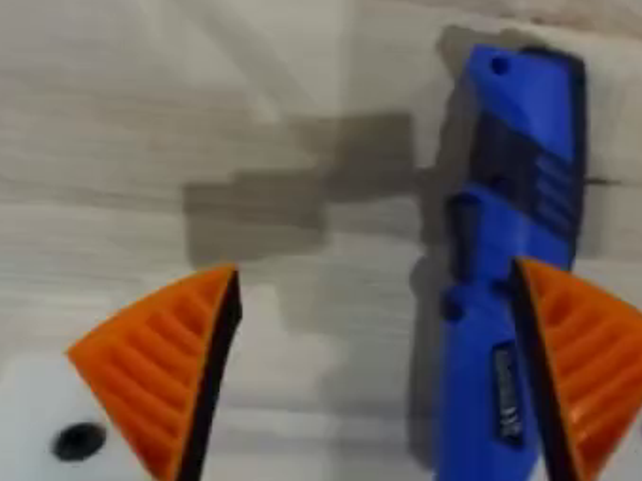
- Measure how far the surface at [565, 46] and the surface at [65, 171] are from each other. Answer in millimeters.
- Close to 202 mm.
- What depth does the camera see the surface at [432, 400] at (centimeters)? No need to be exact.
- The surface at [432, 400] sits about 32 cm away.
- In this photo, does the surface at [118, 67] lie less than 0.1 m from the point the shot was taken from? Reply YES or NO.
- NO.
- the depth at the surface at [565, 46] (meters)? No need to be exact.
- Roughly 0.27 m from the viewpoint.
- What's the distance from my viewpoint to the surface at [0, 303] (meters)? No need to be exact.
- It's roughly 0.29 m from the lens.
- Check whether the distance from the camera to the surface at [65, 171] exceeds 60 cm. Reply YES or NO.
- NO.
